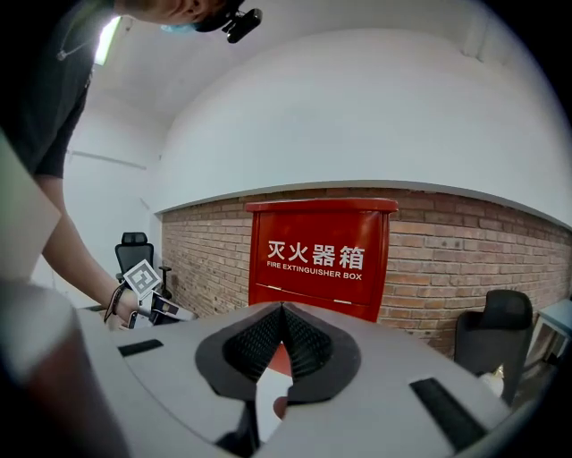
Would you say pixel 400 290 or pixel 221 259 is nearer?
pixel 400 290

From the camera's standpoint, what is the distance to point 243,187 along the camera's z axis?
2.392 ft

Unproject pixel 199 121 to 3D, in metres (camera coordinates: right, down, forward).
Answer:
(-0.900, -1.252, 1.062)

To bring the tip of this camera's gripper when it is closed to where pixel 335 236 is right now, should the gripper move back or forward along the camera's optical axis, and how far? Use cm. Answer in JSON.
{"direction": "forward", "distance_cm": 16.1}

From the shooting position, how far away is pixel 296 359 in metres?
0.08

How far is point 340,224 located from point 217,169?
3.071 feet

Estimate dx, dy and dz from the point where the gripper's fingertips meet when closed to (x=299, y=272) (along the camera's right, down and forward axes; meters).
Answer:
(0.047, 0.030, 0.197)

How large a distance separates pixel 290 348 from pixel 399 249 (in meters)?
0.68

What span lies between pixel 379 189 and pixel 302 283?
58.8 cm

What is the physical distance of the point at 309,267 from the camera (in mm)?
292

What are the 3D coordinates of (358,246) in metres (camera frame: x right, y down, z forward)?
(0.151, 0.020, 0.246)

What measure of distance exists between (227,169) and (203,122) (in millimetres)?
891

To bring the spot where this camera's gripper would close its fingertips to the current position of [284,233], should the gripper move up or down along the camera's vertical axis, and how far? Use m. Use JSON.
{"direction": "up", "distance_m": 0.061}

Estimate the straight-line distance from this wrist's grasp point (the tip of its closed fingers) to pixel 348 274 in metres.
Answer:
0.21

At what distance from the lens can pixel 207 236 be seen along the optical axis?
110.3 centimetres

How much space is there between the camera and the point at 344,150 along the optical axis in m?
0.49

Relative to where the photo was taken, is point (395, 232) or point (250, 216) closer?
point (395, 232)

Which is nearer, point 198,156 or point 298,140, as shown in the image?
point 298,140

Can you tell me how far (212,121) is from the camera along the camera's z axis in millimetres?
940

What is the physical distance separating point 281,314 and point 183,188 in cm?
146.3

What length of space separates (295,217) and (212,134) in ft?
3.96

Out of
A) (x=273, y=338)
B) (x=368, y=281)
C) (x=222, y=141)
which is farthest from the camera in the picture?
(x=222, y=141)

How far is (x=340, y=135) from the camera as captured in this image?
49.6cm

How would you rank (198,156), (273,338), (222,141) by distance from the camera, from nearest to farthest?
(273,338) → (222,141) → (198,156)

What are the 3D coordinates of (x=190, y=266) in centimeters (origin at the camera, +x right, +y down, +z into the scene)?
(-96.7, 31.3, 124.9)

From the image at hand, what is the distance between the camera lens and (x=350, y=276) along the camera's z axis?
253 mm

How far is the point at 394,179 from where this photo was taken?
1.339 feet
